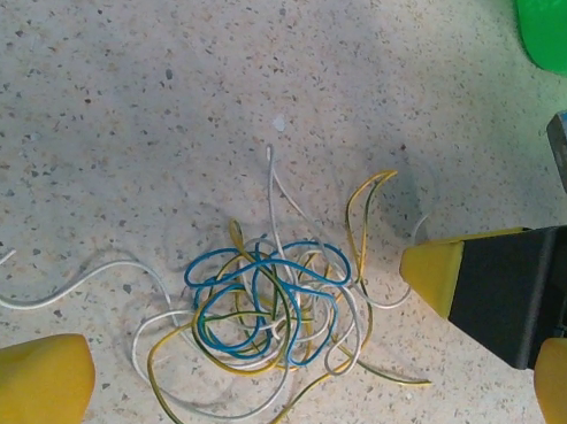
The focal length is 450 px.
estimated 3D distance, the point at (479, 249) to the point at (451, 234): 0.114 m.
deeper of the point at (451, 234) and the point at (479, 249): The point at (451, 234).
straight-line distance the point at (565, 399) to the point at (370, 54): 0.251 m.
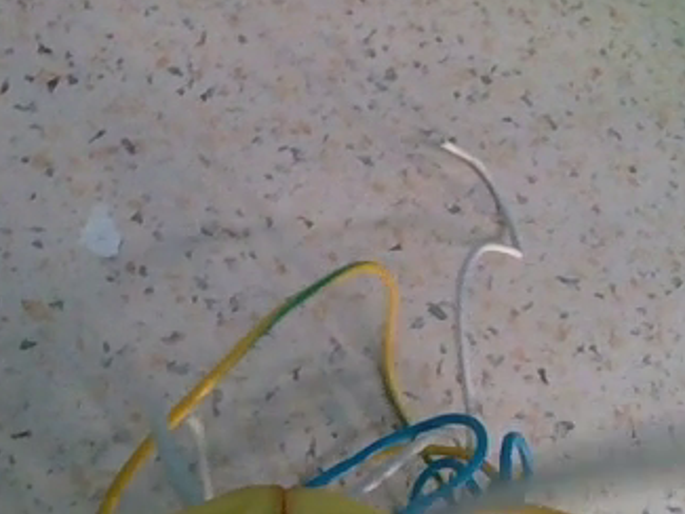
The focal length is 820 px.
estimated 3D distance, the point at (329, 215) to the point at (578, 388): 0.069 m.
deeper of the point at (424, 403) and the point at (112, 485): The point at (424, 403).
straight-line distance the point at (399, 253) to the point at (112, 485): 0.077 m.
